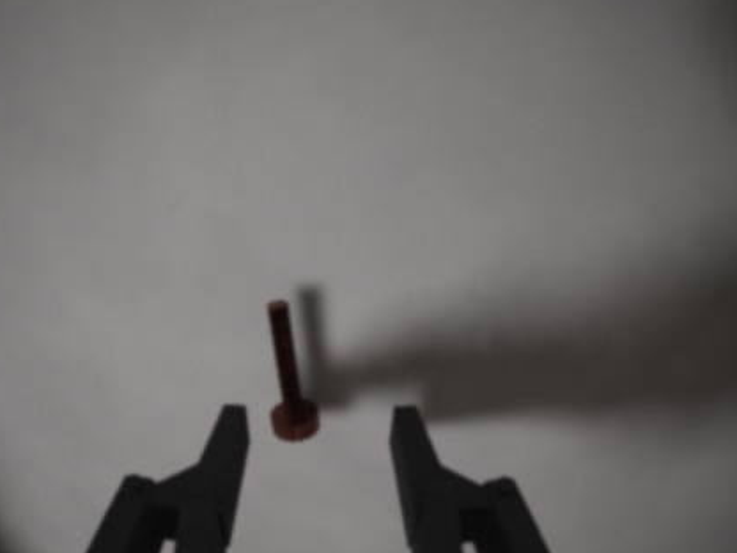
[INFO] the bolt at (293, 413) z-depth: 0.114m
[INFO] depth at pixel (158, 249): 0.114m
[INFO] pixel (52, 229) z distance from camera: 0.117m
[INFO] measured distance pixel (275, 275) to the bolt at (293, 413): 0.039m
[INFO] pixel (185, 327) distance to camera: 0.121m
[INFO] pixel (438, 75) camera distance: 0.090m
